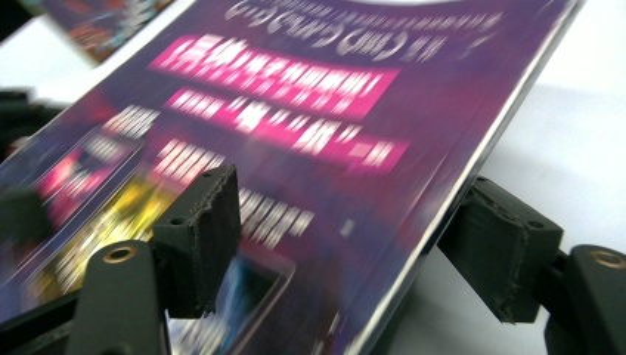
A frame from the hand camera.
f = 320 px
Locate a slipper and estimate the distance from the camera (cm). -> not in view
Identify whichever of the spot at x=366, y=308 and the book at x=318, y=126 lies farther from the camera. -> the book at x=318, y=126
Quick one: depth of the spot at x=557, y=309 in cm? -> approx. 6.3 cm
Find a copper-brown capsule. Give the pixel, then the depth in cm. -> copper-brown capsule not found
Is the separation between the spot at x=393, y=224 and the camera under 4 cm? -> no
